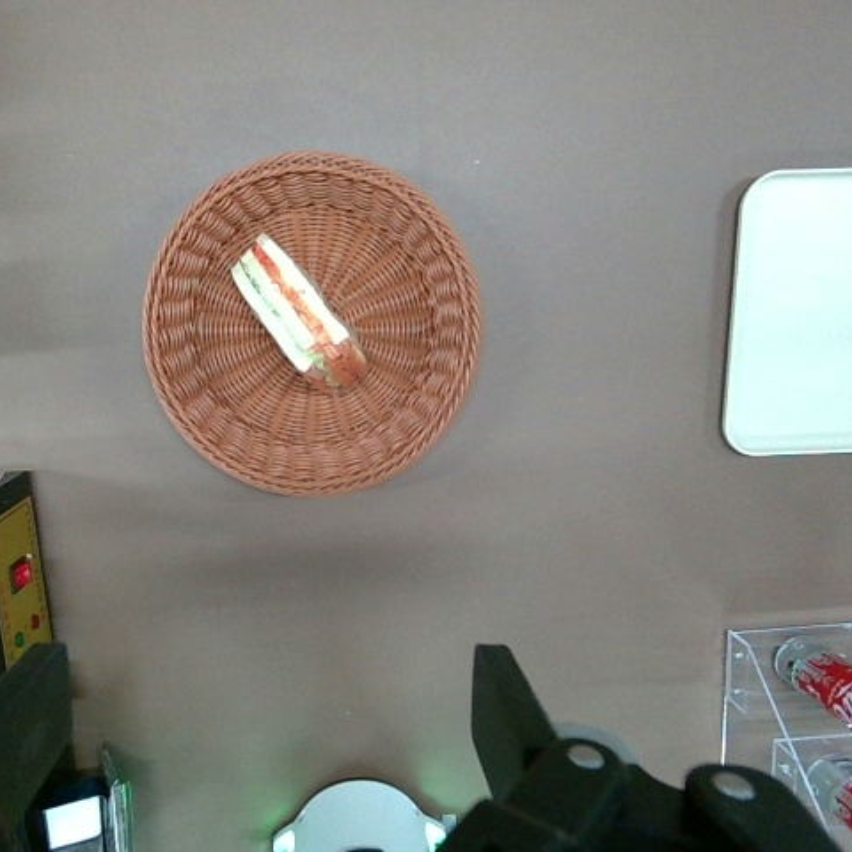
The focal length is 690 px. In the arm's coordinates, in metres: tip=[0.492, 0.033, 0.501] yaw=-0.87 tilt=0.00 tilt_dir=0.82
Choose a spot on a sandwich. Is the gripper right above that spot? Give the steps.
Sandwich: pixel (297, 315)
Going straight down, the gripper lands at: (312, 405)
Gap right in the picture ~ -0.009 m
Gap up in the picture ~ 0.084 m
Picture right, in the arm's axes = (cos(yaw), sin(yaw)) = (cos(-0.87), sin(-0.87)) = (0.645, -0.764)
Picture up, in the arm's axes = (-sin(yaw), cos(yaw)) = (0.764, 0.645)
Move = gap right * picture right + gap up * picture up = -0.009 * (0.645, -0.764) + 0.084 * (0.764, 0.645) = (0.058, 0.061) m
Target = tip + move = (0.492, 0.033) + (0.058, 0.061) = (0.550, 0.094) m
Length of the move = sqrt(0.058**2 + 0.061**2) = 0.084 m
Lined up (within 0.02 m)? 0.084 >= 0.02, so no
